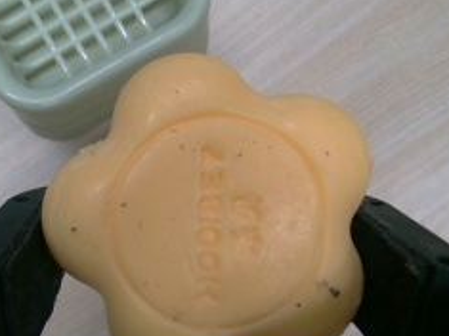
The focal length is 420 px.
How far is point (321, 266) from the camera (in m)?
0.08
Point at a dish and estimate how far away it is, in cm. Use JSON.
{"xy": [79, 46], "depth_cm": 15.6}
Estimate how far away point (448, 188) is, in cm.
16.7
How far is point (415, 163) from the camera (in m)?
0.17
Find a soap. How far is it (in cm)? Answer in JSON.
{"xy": [207, 212], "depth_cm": 7.4}
